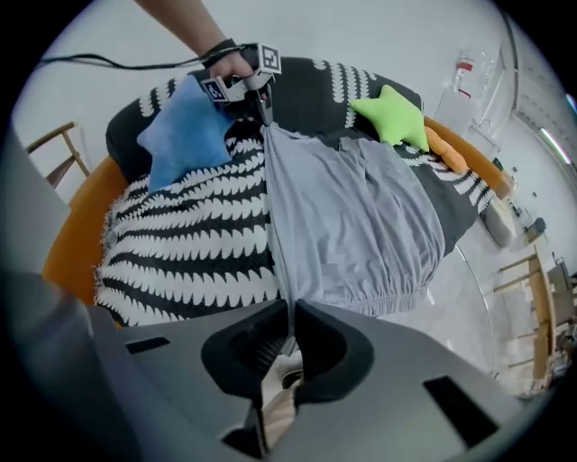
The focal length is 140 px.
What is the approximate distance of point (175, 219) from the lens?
23.1 cm

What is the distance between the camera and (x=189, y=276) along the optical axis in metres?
0.173

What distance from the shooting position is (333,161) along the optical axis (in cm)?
27.6

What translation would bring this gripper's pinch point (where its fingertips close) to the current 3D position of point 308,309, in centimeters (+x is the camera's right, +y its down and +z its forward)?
(2.2, 0.2, -1.9)

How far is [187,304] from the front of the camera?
15.5cm

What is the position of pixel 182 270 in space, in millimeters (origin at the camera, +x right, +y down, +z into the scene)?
(-161, 60, 177)

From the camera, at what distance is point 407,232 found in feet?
0.660

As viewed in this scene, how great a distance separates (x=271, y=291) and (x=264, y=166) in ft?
0.782

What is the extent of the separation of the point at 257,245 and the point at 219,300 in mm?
91

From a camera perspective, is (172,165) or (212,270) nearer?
(212,270)

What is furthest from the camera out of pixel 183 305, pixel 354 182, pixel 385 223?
pixel 354 182

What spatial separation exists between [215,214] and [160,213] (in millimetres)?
168

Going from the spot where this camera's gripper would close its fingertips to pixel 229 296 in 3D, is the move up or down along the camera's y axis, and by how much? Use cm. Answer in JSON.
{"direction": "down", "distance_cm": 3.2}

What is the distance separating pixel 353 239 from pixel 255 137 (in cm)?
40.4

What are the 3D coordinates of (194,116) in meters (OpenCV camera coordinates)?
(-0.224, -0.277, 0.234)

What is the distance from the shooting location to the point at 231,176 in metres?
0.272

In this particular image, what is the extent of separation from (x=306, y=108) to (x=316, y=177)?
0.389m

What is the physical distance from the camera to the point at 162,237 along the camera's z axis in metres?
0.212

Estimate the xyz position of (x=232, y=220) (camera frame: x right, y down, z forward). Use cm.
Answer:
(-9.0, -1.8, 21.5)

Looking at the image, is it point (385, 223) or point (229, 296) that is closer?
point (229, 296)

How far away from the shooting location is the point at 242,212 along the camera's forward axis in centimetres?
22.3

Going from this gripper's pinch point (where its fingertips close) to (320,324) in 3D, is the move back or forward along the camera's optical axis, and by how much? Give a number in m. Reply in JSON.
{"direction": "back", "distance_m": 0.034}

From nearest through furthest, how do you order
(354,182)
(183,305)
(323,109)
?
(183,305), (354,182), (323,109)

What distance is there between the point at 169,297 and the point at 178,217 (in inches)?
6.11

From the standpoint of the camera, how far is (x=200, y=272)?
176 millimetres

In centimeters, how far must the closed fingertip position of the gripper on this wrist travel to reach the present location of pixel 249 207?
16.4

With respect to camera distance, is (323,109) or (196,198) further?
(323,109)
